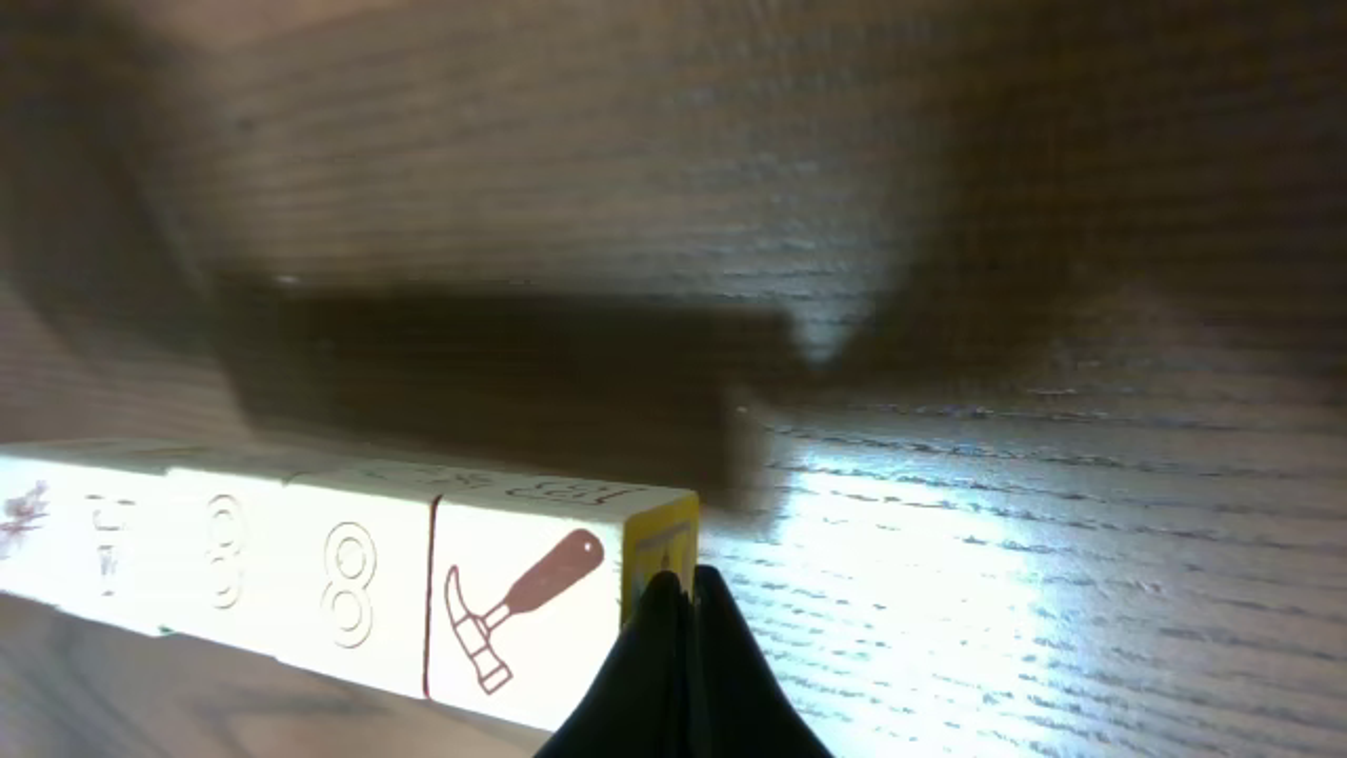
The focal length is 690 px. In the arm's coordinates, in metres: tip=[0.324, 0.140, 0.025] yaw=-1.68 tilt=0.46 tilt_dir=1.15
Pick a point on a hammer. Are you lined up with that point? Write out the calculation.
Hammer: pixel (573, 559)
Spot straight below the gripper: (749, 518)
Gap right in the image ≈ -0.008 m
Gap up in the image ≈ 0.013 m (measured parallel to the ground, though from here the point appears below the landing spot)
Image right, in the arm's axes = (cos(yaw), sin(yaw)) = (cos(-1.68), sin(-1.68)) = (-0.109, -0.994)
Image up, in the arm's axes = (-sin(yaw), cos(yaw)) = (0.994, -0.109)
Move = gap right × image right + gap up × image up = -0.008 × (-0.109, -0.994) + 0.013 × (0.994, -0.109) = (0.014, 0.007) m
Target = tip + move = (0.324, 0.140) + (0.014, 0.007) = (0.338, 0.147) m
Distance to move = √(0.014² + 0.007²) = 0.016 m
Lined up (within 0.02 m)? 0.016 < 0.02, so yes
